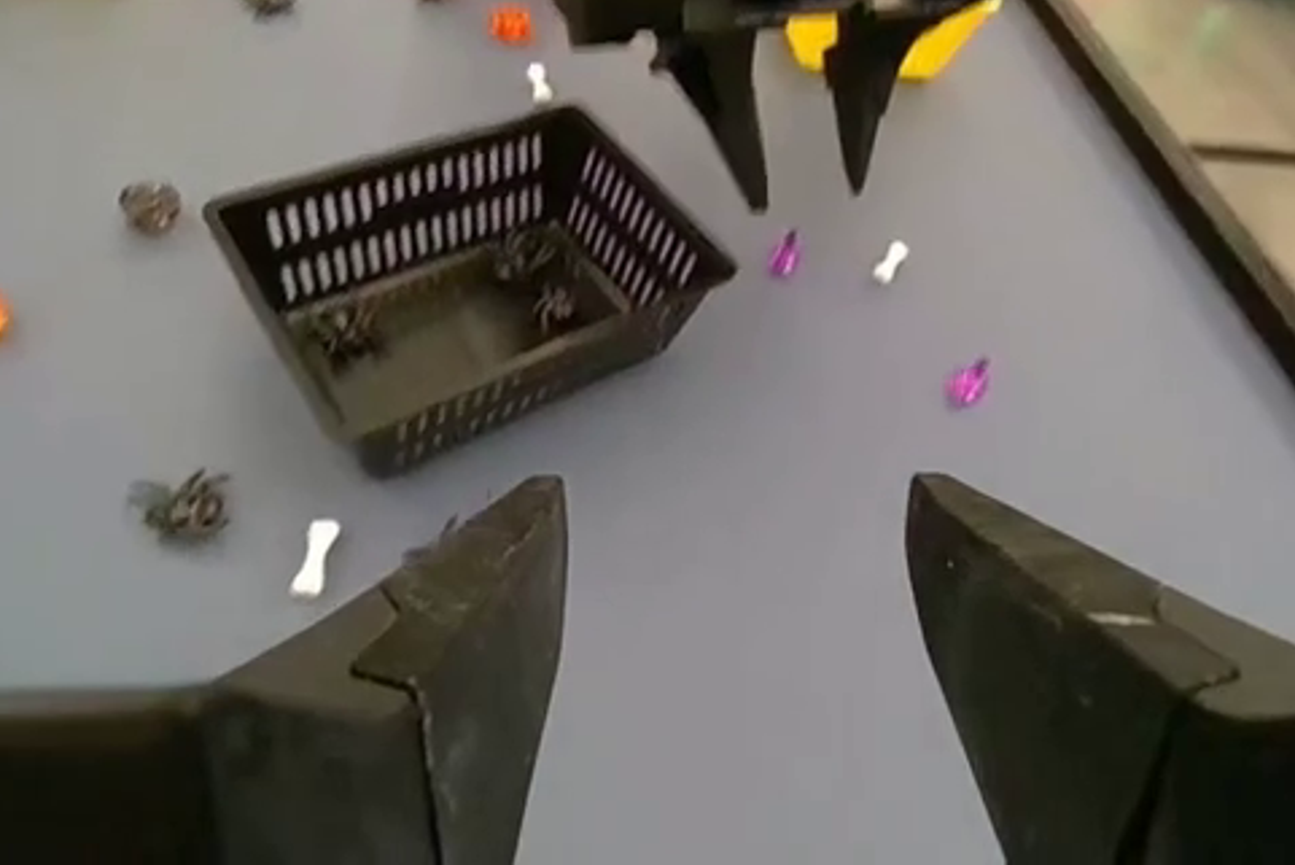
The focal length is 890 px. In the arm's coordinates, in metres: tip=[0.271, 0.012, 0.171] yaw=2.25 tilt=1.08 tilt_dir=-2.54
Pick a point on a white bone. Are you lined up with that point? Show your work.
White bone: at (321, 532)
Spot straight below the gripper: (593, 860)
Gap right in the picture ≈ -0.092 m
Gap up in the picture ≈ 0.090 m
Picture right, in the arm's axes = (cos(yaw), sin(yaw)) = (cos(2.25), sin(2.25)) = (-0.628, 0.778)
Picture up, in the arm's axes = (-sin(yaw), cos(yaw)) = (-0.778, -0.628)
Move = gap right · picture right + gap up · picture up = -0.092 · (-0.628, 0.778) + 0.090 · (-0.778, -0.628) = (-0.012, -0.128) m
New position = tip + move = (0.271, 0.012) + (-0.012, -0.128) = (0.259, -0.116) m
Length of the move = √((-0.012)² + (-0.128)²) = 0.129 m
Lined up (within 0.02 m)? 0.129 ≥ 0.02, so no
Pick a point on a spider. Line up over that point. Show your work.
Spider: at (184, 510)
Spot straight below the gripper: (593, 860)
Gap right in the picture ≈ -0.136 m
Gap up in the picture ≈ 0.093 m
Picture right, in the arm's axes = (cos(yaw), sin(yaw)) = (cos(2.25), sin(2.25)) = (-0.628, 0.778)
Picture up, in the arm's axes = (-sin(yaw), cos(yaw)) = (-0.778, -0.628)
Move = gap right · picture right + gap up · picture up = -0.136 · (-0.628, 0.778) + 0.093 · (-0.778, -0.628) = (0.013, -0.164) m
New position = tip + move = (0.271, 0.012) + (0.013, -0.164) = (0.284, -0.152) m
Length of the move = √(0.013² + (-0.164)²) = 0.165 m
Lined up already (within 0.02 m)? 0.165 ≥ 0.02, so no
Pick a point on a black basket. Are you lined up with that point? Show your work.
Black basket: at (375, 233)
Spot straight below the gripper: (593, 860)
Gap right in the picture ≈ -0.096 m
Gap up in the picture ≈ 0.204 m
Picture right, in the arm's axes = (cos(yaw), sin(yaw)) = (cos(2.25), sin(2.25)) = (-0.628, 0.778)
Picture up, in the arm's axes = (-sin(yaw), cos(yaw)) = (-0.778, -0.628)
Move = gap right · picture right + gap up · picture up = -0.096 · (-0.628, 0.778) + 0.204 · (-0.778, -0.628) = (-0.098, -0.203) m
New position = tip + move = (0.271, 0.012) + (-0.098, -0.203) = (0.173, -0.191) m
Length of the move = √((-0.098)² + (-0.203)²) = 0.225 m
Lined up (within 0.02 m)? 0.225 ≥ 0.02, so no
